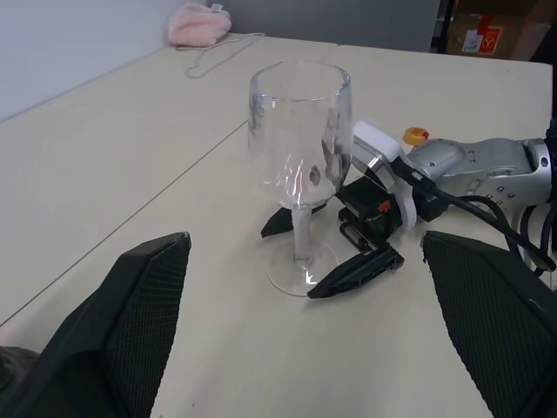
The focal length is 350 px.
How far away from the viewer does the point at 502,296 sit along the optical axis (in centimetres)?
6.9

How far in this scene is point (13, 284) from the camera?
0.313m

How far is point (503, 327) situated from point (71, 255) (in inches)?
14.38

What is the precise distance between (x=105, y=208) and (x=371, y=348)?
312 millimetres

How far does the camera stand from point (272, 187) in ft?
0.749

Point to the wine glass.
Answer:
[298, 138]

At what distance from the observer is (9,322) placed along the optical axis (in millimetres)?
284

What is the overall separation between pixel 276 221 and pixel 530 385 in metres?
0.274

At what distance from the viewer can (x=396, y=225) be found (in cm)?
30.3

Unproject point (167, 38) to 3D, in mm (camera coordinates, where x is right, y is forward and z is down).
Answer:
(-263, 802, -411)

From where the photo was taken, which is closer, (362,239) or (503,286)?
(503,286)

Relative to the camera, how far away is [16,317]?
0.287m

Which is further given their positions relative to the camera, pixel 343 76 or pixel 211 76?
pixel 211 76

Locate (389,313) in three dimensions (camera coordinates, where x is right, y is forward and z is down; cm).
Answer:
(8.7, 27.0, 7.9)

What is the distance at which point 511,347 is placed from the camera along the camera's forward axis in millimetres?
67

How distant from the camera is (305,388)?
9.18 inches

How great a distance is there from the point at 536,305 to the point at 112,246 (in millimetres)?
353

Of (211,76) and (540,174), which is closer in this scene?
(540,174)
